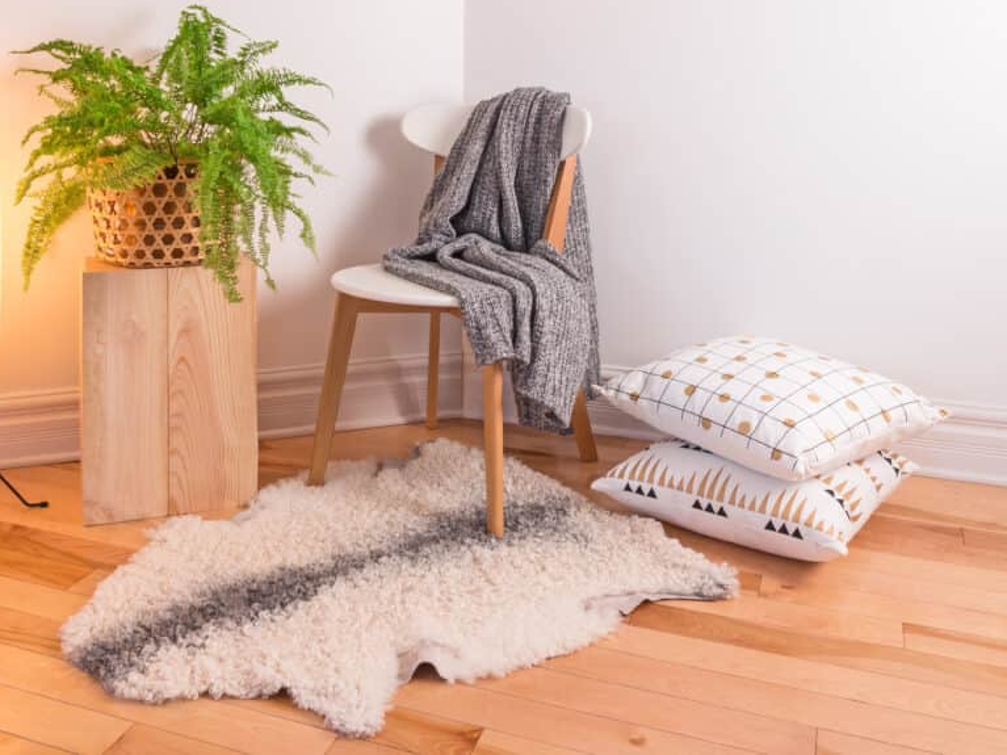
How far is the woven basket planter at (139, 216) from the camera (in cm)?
196.4
